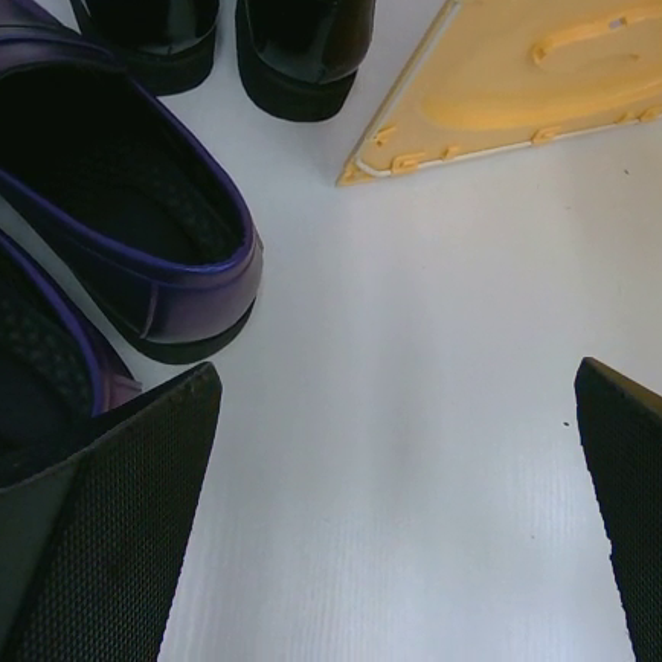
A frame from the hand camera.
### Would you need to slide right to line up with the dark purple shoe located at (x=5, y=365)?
no

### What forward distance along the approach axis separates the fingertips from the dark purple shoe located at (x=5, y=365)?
2.4 inches ahead.

